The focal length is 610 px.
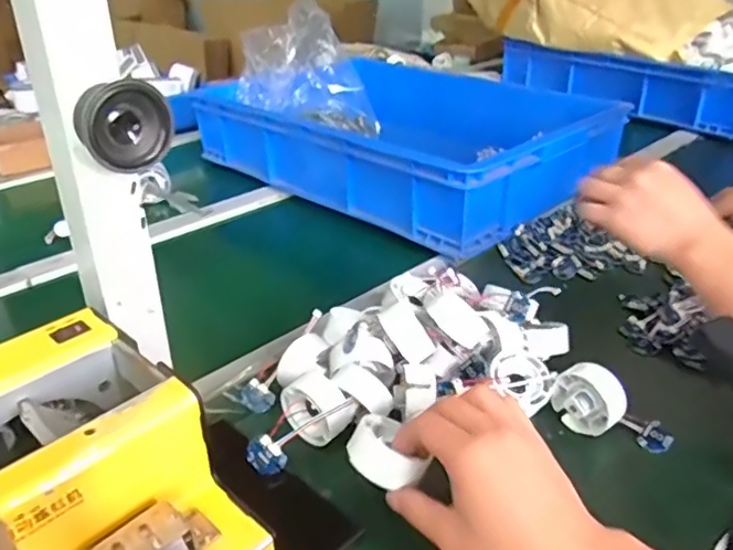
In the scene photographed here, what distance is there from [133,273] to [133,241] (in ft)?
0.080

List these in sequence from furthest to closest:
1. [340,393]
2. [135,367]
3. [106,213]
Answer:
[340,393], [106,213], [135,367]

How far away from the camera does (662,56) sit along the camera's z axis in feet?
3.956

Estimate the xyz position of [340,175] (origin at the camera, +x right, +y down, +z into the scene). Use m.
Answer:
(-0.036, -0.137, 0.843)

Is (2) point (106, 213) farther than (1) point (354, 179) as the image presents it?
No

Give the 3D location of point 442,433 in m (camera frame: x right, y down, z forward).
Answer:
(0.045, 0.095, 0.368)

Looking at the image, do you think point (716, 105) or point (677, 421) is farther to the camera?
point (716, 105)

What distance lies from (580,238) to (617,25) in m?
0.718

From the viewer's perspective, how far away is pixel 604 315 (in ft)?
2.168

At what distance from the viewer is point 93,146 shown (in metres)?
0.354

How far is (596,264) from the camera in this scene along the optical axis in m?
0.747

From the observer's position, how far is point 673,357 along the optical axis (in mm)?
596

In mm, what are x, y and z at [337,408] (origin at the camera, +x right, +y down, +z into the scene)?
(-22, 102, 470)

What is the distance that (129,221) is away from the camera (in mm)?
416

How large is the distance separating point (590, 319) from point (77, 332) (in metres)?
0.499

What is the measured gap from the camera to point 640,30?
123.1cm

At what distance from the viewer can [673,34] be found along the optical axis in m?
1.199

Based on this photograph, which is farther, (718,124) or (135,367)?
(718,124)

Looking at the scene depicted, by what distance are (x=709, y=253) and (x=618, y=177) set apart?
0.108m

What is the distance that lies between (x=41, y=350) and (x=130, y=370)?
51 millimetres

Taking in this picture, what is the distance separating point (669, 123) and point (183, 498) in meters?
1.225

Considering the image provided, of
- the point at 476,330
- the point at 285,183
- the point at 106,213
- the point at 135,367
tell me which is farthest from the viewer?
the point at 285,183

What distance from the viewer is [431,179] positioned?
0.718 m
